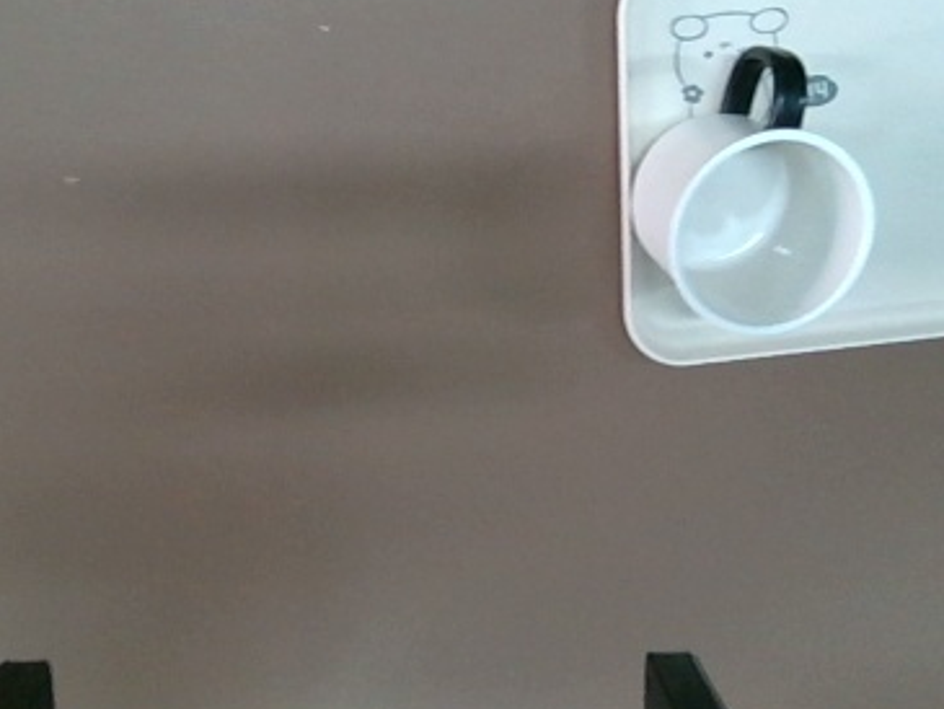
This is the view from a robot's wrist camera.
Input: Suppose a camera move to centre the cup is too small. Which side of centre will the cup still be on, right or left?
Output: right
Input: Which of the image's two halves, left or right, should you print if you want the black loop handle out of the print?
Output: left
